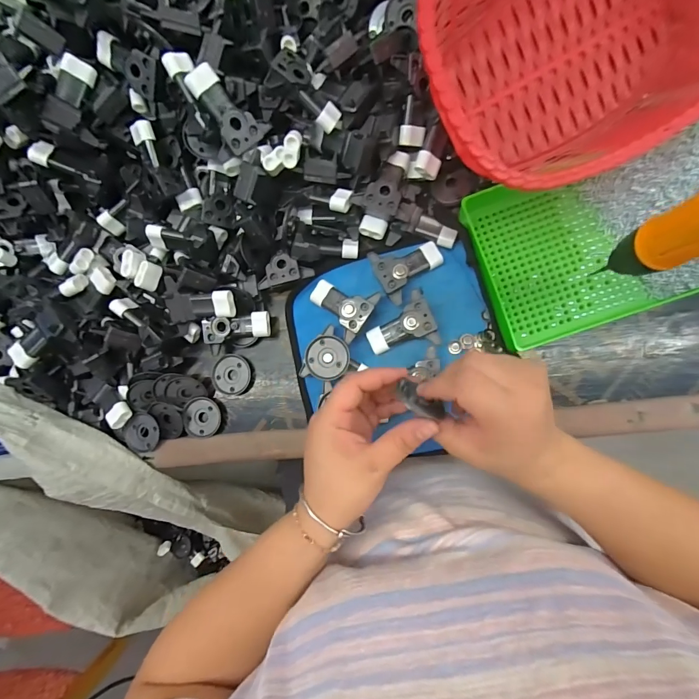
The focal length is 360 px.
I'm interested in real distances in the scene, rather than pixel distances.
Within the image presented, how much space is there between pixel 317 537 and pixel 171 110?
0.41 meters

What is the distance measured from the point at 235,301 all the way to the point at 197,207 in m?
0.10

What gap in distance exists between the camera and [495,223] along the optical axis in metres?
0.35

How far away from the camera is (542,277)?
339 millimetres

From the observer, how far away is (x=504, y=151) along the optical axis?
329mm

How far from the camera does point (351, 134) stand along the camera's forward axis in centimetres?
33.7

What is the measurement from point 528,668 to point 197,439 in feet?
1.09

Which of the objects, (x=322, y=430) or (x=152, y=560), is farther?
(x=152, y=560)

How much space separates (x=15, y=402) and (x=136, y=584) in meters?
0.47

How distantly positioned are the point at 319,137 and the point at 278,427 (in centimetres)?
28.7

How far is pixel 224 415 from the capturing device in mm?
388

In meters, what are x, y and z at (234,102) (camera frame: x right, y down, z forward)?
(-0.100, -0.214, 0.332)

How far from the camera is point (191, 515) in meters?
0.44

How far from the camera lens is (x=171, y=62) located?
1.063 feet

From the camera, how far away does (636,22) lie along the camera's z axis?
328 millimetres

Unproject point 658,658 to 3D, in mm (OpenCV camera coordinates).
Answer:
(149, 149, 162)

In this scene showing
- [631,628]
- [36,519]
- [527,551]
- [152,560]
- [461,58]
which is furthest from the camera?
[152,560]

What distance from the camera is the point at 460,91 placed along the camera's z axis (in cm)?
32.1

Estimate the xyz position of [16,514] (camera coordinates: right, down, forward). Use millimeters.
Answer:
(-425, 213, 459)

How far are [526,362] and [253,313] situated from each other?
0.843 ft

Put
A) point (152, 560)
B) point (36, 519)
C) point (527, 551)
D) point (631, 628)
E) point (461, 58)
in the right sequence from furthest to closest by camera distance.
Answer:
point (152, 560) → point (36, 519) → point (461, 58) → point (527, 551) → point (631, 628)

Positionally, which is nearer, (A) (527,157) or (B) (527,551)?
(B) (527,551)
